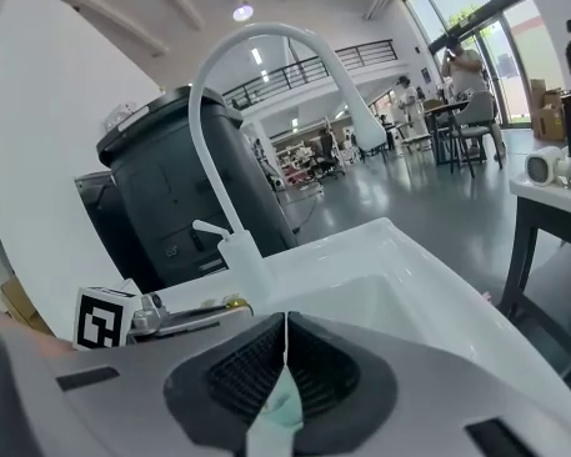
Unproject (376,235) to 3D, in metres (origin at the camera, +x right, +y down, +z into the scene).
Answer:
(0.165, 0.014, 0.320)

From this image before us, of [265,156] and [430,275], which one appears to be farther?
[265,156]

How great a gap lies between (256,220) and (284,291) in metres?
0.381

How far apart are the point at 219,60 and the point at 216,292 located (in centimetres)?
38.6

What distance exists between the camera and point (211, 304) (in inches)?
13.59

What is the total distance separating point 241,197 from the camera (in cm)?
61.7

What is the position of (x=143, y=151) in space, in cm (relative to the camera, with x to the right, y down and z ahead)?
(-49.0, -25.7, 52.7)

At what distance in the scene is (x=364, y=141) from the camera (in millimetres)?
158

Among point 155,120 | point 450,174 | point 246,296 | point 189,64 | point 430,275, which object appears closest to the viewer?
point 430,275

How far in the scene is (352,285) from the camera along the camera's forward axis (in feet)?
0.871

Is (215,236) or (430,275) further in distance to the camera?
(215,236)

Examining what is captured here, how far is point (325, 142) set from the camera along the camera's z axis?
390.1 cm

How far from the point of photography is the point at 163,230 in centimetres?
61.4

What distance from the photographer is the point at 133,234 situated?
629 mm

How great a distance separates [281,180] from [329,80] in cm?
331.1

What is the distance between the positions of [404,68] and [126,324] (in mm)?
7173

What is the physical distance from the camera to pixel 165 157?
1.778ft

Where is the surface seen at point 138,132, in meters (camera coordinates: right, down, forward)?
(-0.488, -0.308, 0.485)

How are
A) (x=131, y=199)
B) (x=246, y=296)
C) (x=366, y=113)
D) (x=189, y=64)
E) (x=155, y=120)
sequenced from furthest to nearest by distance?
(x=189, y=64) → (x=131, y=199) → (x=155, y=120) → (x=246, y=296) → (x=366, y=113)

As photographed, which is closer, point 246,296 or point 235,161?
point 246,296

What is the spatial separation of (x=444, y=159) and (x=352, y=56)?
4563 millimetres

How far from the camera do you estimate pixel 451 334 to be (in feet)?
0.406

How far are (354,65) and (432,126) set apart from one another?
4096 mm
